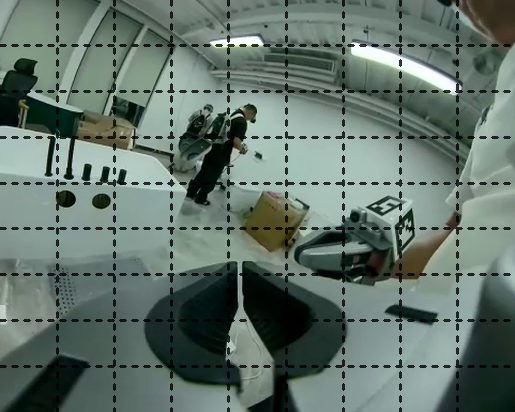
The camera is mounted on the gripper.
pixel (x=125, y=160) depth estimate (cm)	99
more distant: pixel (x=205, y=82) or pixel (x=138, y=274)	pixel (x=205, y=82)
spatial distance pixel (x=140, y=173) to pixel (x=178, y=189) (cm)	30
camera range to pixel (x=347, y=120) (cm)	236
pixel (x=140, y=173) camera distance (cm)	97
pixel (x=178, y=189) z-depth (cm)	110
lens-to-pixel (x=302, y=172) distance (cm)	279
